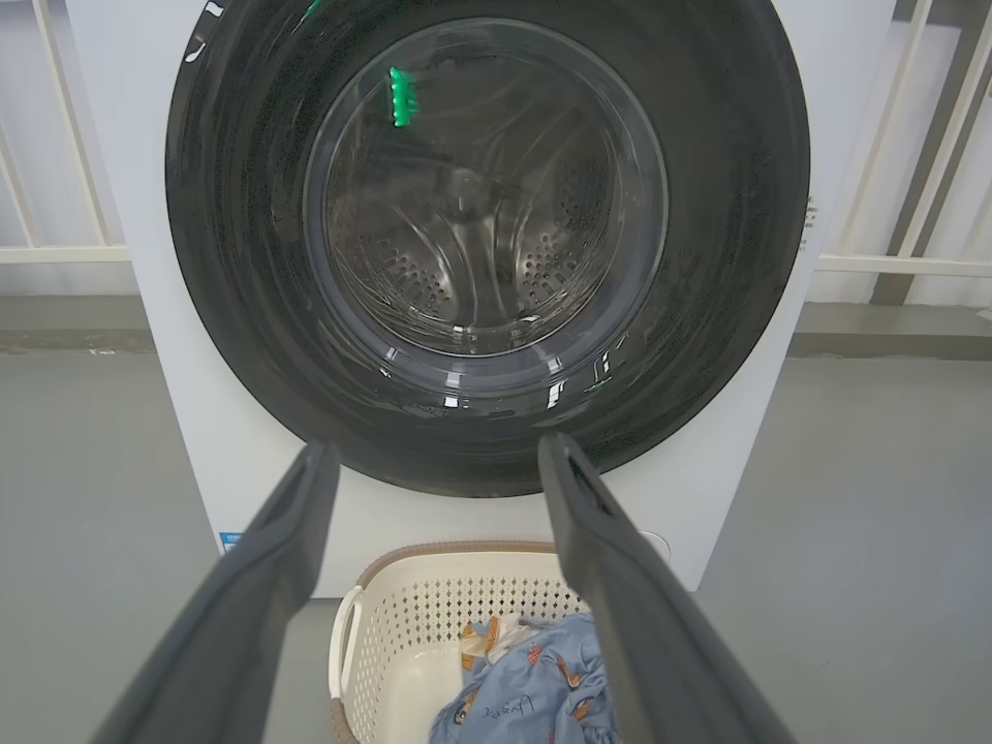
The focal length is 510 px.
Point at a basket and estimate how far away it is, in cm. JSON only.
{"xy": [412, 609], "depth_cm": 56.6}
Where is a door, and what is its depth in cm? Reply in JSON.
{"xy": [486, 207], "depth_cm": 44.9}
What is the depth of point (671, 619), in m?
0.07
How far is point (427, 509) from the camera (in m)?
0.55
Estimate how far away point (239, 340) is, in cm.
42.7
